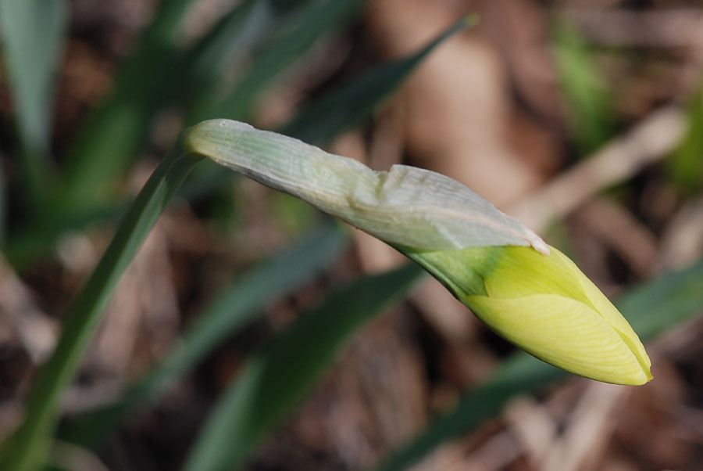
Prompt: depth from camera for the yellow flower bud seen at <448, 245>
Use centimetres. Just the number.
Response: 14.8

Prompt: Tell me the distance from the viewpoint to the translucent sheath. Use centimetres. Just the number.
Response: 14.7

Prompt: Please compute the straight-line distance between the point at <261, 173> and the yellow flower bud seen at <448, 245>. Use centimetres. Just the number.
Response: 2.6

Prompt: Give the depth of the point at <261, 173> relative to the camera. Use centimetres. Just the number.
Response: 14.5

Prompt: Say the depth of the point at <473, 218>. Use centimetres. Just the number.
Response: 14.7

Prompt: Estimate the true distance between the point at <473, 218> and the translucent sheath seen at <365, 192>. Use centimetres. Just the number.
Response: 1.5

